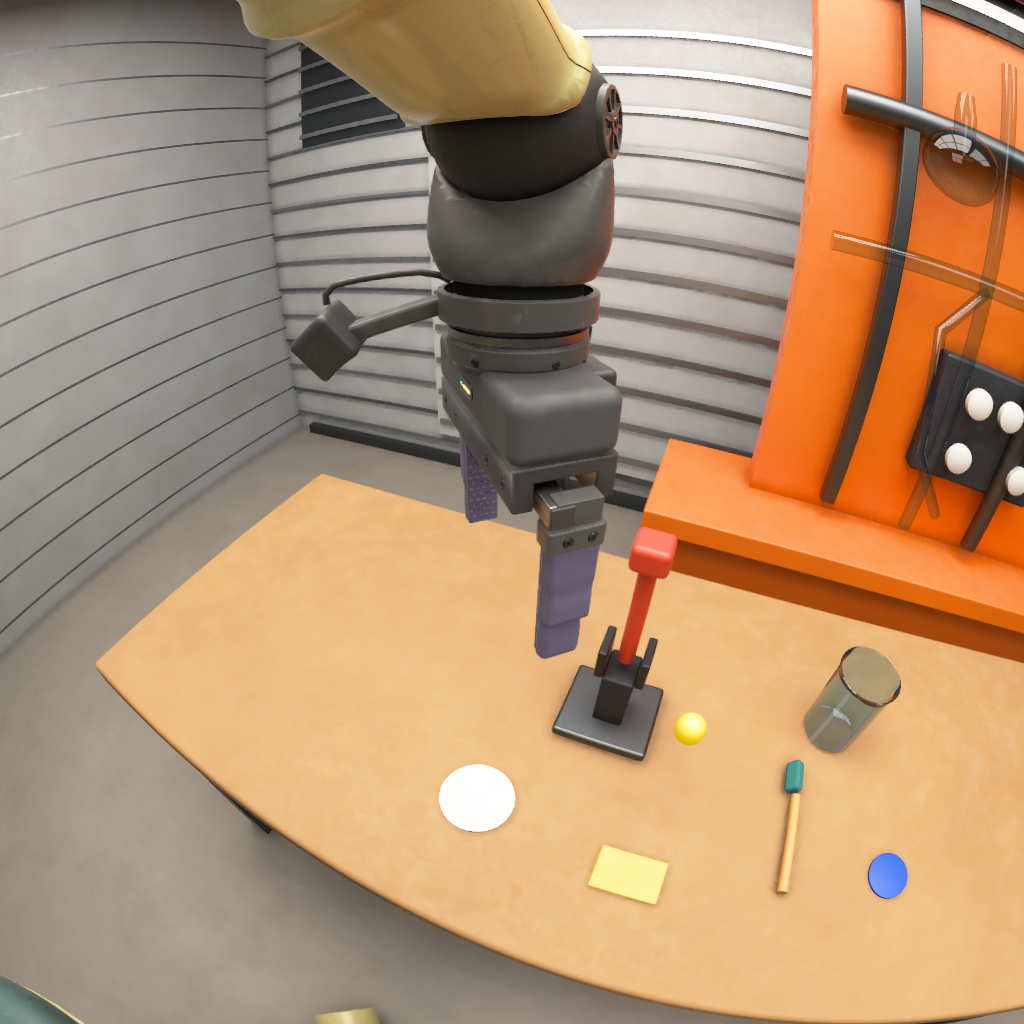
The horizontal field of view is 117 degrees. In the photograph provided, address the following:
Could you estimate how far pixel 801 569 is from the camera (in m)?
1.03

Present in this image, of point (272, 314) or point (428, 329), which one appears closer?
point (428, 329)

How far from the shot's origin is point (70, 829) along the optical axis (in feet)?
3.19

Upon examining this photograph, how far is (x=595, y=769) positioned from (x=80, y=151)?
2906 mm

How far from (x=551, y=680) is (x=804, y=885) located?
49.4 cm

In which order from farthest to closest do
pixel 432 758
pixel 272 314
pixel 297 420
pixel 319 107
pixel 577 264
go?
pixel 297 420 > pixel 272 314 > pixel 319 107 > pixel 432 758 > pixel 577 264

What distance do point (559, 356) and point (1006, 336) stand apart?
4.204 feet

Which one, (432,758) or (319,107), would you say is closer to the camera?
(432,758)

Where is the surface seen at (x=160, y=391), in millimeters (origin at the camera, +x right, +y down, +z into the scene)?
(-1864, -639, 2166)

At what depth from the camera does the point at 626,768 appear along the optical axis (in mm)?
624

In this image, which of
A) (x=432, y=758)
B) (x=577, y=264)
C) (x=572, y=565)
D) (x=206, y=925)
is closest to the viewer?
(x=577, y=264)

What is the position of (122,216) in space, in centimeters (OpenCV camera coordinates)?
(-185.9, -141.1, 159.5)

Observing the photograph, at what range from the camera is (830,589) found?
3.421ft

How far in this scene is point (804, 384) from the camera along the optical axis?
1.02 m

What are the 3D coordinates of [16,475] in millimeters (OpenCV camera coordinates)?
(-2233, -165, 1479)

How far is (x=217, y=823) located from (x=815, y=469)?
1.98 metres

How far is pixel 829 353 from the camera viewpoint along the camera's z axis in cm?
95.8

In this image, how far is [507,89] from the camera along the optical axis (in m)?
0.11

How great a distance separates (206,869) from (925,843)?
1700 millimetres

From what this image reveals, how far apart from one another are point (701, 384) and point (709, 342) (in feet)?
0.64

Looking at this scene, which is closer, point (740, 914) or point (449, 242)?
point (449, 242)

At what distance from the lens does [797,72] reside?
1.15 metres

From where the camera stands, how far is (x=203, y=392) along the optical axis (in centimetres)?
244.0
